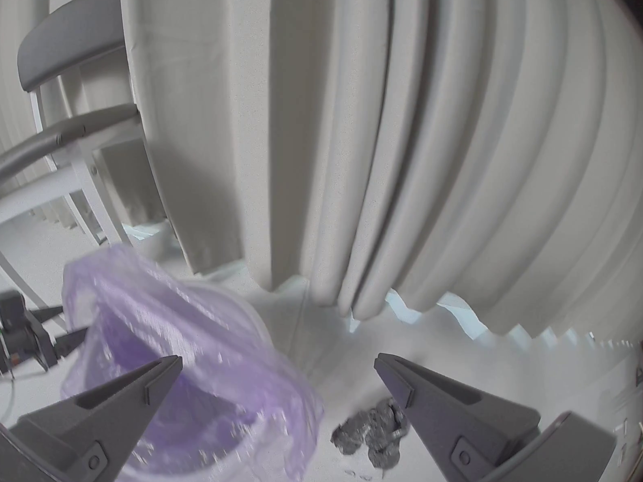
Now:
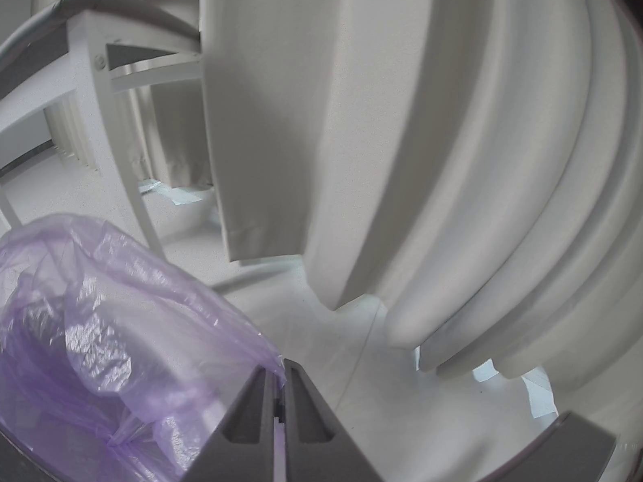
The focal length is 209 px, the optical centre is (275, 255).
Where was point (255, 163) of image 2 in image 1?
[196, 205]
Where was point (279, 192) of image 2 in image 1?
[216, 220]
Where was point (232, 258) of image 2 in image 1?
[194, 271]
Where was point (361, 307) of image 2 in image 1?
[293, 285]
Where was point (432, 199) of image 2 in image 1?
[310, 205]
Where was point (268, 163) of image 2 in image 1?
[205, 203]
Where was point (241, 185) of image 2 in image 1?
[190, 220]
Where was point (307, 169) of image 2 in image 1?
[232, 201]
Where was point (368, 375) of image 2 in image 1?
[307, 328]
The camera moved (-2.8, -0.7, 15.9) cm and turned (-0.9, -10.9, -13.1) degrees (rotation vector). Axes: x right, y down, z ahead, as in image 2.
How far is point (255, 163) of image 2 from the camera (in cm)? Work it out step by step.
Same point in image 1: (196, 205)
Lens distortion: small
Without the rotation = (196, 205) rotated by (0.9, 10.9, 13.1) degrees = (251, 192)
Shift in y = 192 - 163 = 29 px
Pixels from centre = 192 - 255 = -63 px
Depth = (focal length * move down - pixels from centre * move ahead) / shift = (209 * (-0.7) - (-63) * 15.9) / 29 = (-146.3 - (-1001.7)) / 29 = 855.4 / 29 = 29.5 cm
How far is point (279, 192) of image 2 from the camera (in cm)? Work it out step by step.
Same point in image 1: (216, 220)
Lens distortion: small
Without the rotation = (216, 220) rotated by (0.9, 10.9, 13.1) degrees = (266, 210)
Shift in y = 210 - 192 = 18 px
Pixels from centre = 210 - 255 = -45 px
Depth = (focal length * move down - pixels from centre * move ahead) / shift = (209 * (-0.7) - (-45) * 15.9) / 18 = (-146.3 - (-715.5)) / 18 = 569.2 / 18 = 31.6 cm
